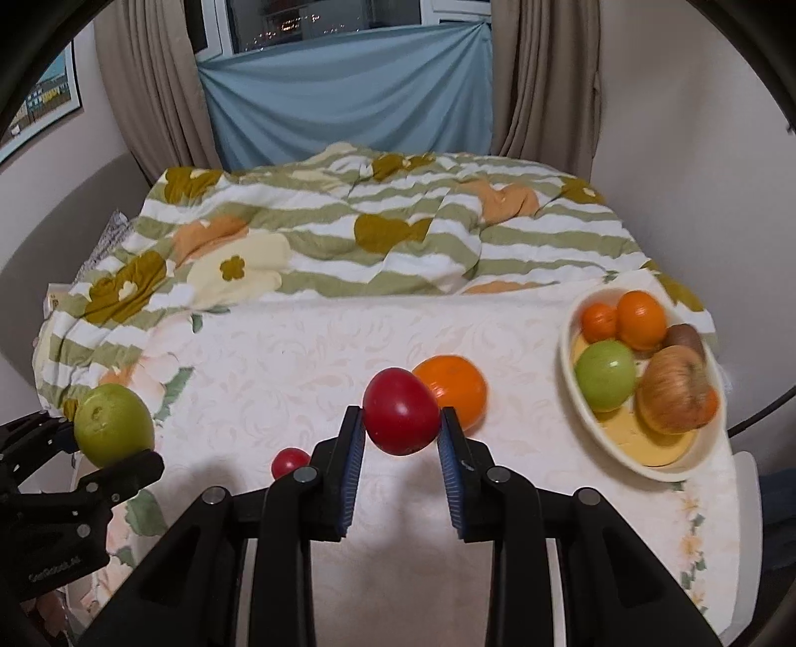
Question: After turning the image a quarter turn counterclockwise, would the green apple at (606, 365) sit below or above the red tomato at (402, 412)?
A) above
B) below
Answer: A

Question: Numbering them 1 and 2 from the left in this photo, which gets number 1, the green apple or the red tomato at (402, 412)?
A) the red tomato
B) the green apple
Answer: A

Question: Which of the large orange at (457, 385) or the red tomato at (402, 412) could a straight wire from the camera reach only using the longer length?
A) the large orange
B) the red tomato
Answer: A

